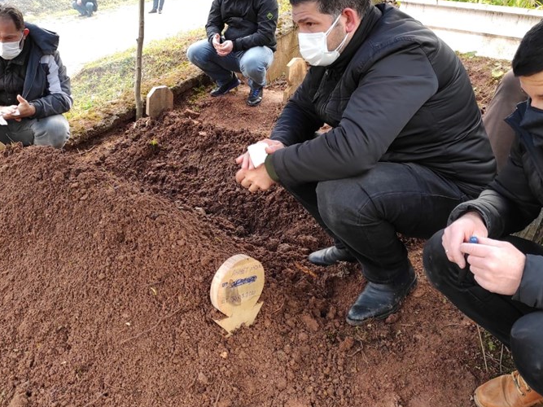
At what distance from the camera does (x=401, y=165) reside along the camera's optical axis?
1.92 metres

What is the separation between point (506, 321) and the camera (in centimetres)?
160

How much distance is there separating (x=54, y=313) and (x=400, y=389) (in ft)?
4.55

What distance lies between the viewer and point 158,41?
27.3 feet

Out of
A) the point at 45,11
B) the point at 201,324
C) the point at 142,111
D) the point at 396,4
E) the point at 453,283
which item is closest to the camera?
the point at 453,283

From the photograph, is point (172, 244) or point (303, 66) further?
point (303, 66)

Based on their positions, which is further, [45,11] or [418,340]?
[45,11]

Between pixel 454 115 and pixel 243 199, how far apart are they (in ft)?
4.63

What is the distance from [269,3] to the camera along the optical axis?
432 centimetres

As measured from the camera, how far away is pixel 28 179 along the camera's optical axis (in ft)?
7.79

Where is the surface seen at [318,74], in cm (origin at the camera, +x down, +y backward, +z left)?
(-60, -217, -22)

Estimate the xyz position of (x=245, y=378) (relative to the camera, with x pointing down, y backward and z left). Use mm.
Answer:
(649, -1808, 99)

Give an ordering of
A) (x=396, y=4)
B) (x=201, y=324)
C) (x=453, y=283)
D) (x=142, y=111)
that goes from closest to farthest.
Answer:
(x=453, y=283), (x=201, y=324), (x=142, y=111), (x=396, y=4)

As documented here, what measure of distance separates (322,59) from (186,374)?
53.2 inches

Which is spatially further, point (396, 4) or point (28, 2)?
point (28, 2)

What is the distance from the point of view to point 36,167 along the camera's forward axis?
2.42 meters

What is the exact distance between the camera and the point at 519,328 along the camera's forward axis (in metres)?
1.40

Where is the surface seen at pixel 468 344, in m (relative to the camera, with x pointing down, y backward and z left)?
(0.55, -1.93, -0.77)

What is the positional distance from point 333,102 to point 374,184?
1.43 ft

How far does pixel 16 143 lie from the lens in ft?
8.87

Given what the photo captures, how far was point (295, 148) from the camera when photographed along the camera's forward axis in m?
1.89

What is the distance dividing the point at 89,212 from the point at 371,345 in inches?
55.1

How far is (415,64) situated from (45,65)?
2456mm
